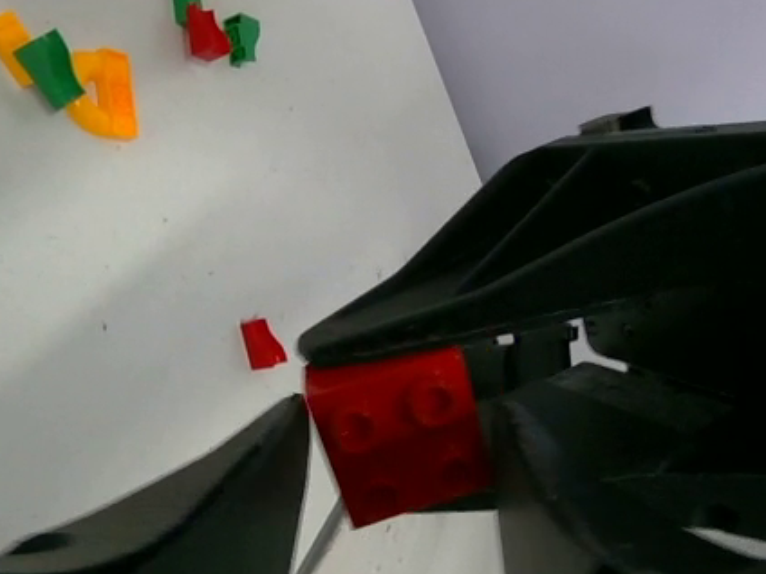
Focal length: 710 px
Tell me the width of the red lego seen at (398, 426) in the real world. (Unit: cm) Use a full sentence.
Measured across, the red lego seen at (398, 426) comes to 3.0 centimeters.
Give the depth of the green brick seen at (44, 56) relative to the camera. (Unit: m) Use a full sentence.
The green brick seen at (44, 56) has a depth from the camera of 0.335 meters.
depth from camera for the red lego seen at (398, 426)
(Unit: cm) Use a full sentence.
The z-distance from the camera to the red lego seen at (398, 426) is 13.8 centimeters.
